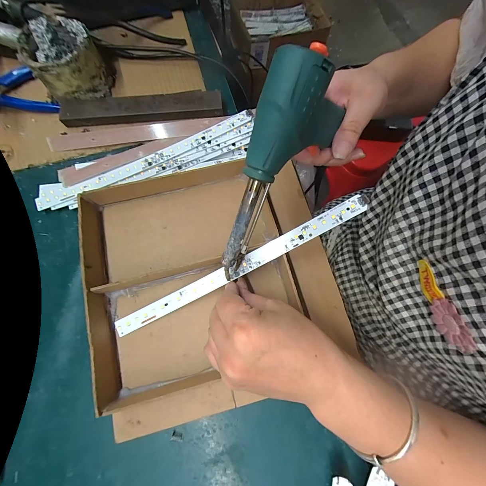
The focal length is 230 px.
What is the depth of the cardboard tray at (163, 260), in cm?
25.3
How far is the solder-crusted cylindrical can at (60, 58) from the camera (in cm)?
28.4
